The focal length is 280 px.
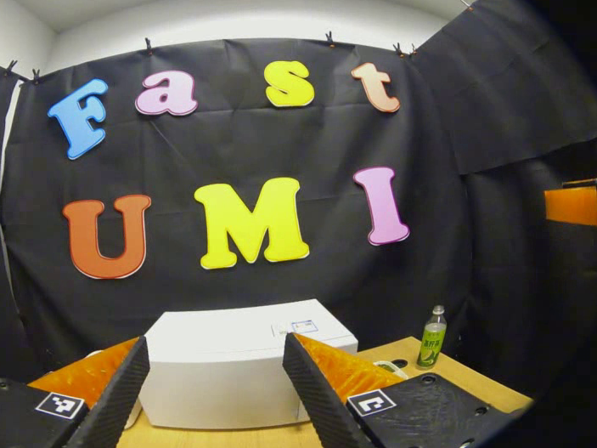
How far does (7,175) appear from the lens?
1.639 feet

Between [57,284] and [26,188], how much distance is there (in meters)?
0.393

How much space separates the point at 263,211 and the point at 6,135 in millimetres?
1020

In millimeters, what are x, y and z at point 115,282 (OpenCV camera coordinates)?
(-534, 209, 662)

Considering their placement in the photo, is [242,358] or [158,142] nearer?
[242,358]

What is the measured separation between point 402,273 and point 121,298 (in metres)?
0.922

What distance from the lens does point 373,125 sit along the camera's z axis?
0.938 m

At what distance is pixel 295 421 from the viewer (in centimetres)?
40.1

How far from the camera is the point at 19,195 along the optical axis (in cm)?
52.7

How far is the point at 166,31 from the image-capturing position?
2.712 feet

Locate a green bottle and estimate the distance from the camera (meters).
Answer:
(431, 337), 0.551 meters

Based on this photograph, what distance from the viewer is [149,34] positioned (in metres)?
0.805

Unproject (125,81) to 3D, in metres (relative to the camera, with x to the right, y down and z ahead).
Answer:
(-0.592, -0.617, 0.721)

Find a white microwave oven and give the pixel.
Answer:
[232,366]

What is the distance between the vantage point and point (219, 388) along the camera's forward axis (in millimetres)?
353

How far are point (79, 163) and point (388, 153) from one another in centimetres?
107.5

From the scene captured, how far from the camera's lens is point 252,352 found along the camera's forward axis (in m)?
0.380

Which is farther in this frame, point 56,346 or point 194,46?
point 194,46

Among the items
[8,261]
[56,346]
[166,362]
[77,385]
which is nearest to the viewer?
[77,385]
